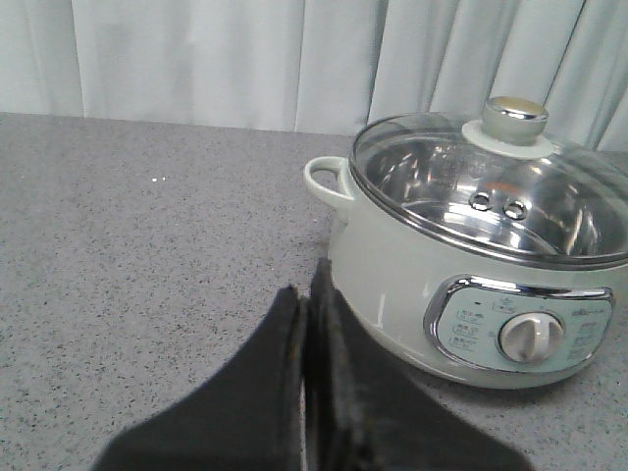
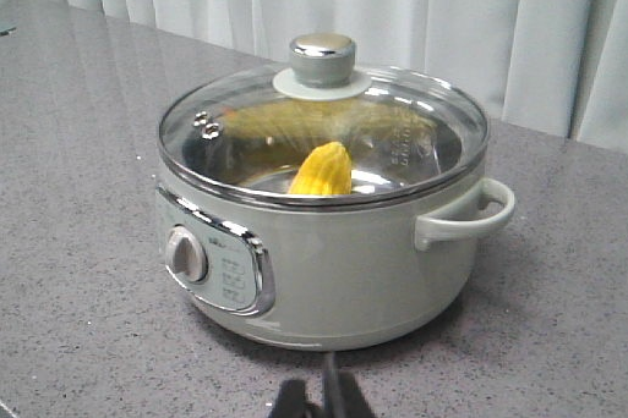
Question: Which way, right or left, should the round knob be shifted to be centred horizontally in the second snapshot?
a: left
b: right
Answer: b: right

